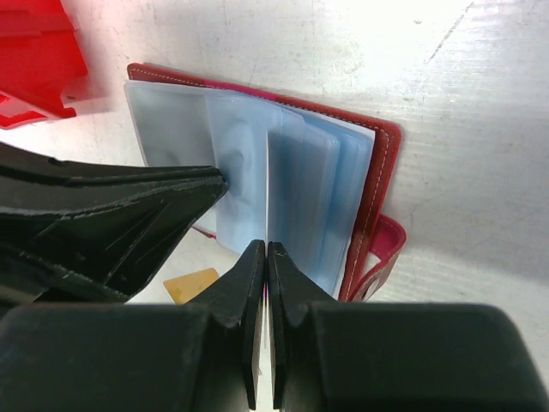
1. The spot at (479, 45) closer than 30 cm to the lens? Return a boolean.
true
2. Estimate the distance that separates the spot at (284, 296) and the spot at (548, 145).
roughly 9.7 cm
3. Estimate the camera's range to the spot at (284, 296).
roughly 8.5 cm
